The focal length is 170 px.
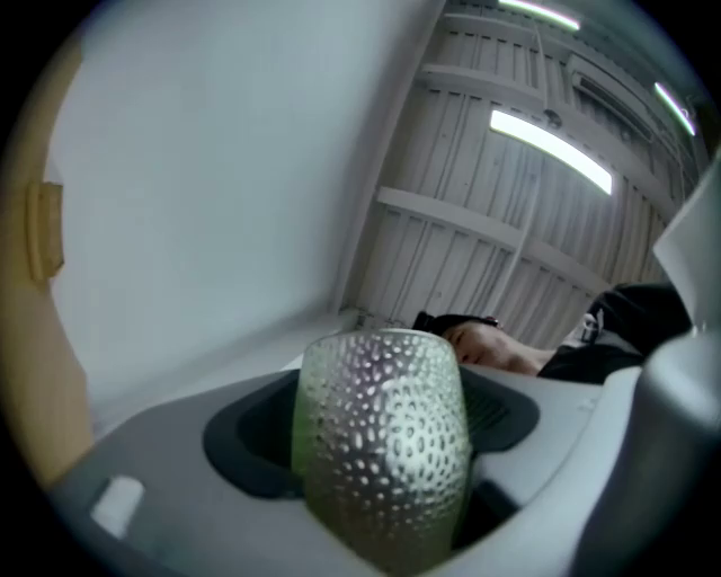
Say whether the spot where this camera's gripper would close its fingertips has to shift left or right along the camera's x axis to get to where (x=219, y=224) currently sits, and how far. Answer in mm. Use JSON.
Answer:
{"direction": "left", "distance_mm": 624}

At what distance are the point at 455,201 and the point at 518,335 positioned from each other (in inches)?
64.51

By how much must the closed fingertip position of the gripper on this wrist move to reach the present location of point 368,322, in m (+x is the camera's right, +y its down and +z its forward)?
(0.009, 0.416, 1.970)

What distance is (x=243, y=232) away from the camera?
66.8 centimetres

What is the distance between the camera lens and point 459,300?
5.412 feet

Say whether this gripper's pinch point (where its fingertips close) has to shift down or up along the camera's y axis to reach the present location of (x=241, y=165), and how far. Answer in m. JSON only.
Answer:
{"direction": "up", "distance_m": 0.551}

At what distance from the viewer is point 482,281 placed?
1.527 m

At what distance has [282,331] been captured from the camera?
1201 mm

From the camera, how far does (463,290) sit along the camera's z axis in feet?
5.305

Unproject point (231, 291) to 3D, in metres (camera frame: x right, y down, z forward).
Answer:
(-0.680, 0.030, 0.714)

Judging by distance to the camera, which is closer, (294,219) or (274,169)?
(274,169)

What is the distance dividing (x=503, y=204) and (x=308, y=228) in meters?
1.785

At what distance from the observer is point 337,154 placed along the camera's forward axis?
3.122 feet

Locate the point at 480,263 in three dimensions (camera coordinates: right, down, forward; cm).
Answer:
(112.7, -22.2, 150.8)

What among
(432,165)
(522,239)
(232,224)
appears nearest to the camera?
(232,224)

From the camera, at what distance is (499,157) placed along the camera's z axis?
1203 mm

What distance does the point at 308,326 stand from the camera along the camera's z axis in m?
1.454

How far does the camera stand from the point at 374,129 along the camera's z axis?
3.660ft

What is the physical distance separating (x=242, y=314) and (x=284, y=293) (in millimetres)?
315

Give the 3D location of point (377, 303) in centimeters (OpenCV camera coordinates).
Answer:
(12.2, 21.8, 198.6)

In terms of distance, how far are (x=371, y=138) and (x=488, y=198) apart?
123.2 cm

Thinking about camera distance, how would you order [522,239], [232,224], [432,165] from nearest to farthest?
[232,224]
[522,239]
[432,165]

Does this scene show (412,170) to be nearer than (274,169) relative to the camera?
No

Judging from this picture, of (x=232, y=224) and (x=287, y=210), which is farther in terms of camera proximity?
(x=287, y=210)

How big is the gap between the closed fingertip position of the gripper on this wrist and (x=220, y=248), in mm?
834

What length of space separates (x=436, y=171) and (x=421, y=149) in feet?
1.013

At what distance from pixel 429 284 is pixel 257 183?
5.474ft
